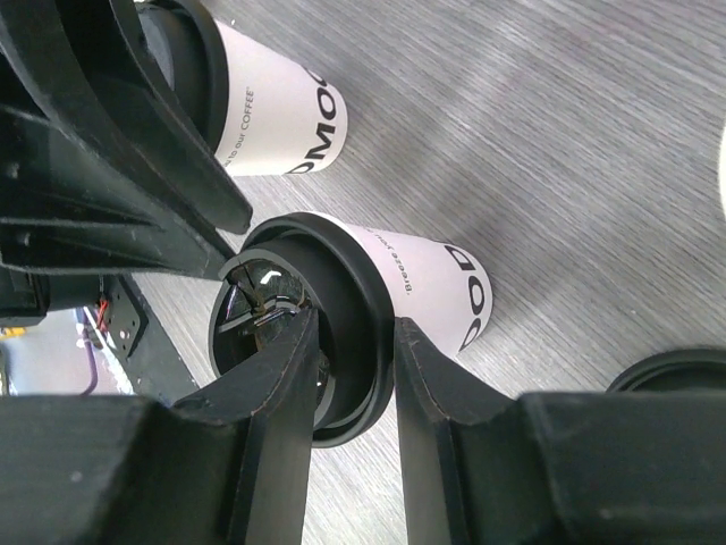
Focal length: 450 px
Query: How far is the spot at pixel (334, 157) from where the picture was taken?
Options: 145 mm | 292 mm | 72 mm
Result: 292 mm
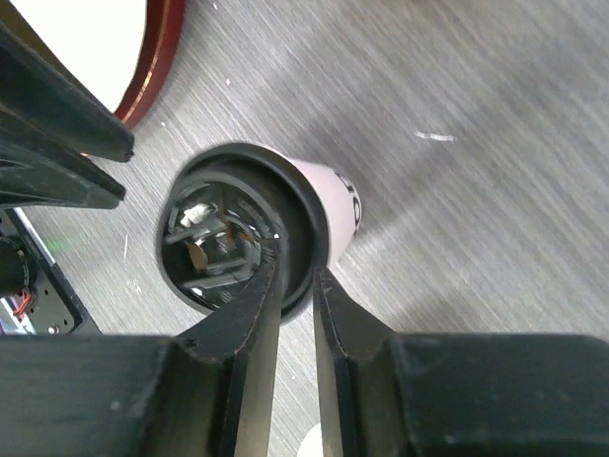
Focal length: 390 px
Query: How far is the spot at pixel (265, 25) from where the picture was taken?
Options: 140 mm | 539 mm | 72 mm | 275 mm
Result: 275 mm
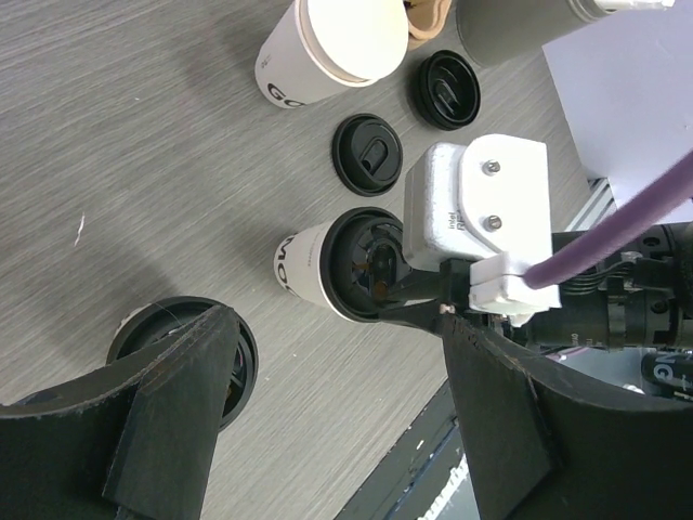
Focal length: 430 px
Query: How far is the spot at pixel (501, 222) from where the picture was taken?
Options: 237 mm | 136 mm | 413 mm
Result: 136 mm
